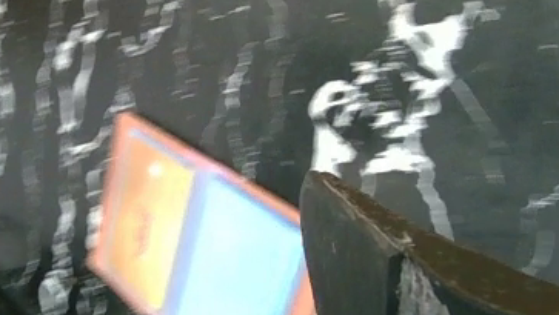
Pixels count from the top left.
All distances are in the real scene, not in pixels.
Distance, the spot at <402, 312> to the spot at <448, 45>? A rough figure will do.
Answer: 19 cm
Guess how far the spot at <13, 257> is from the lens. A rough figure will do.
Answer: 49 cm
Can you measure the spot at <391, 142> to the spot at <79, 122>? A rough figure will do.
Answer: 23 cm
Depth reading at the spot at <448, 45>? A rough figure will do.
Answer: 26 cm
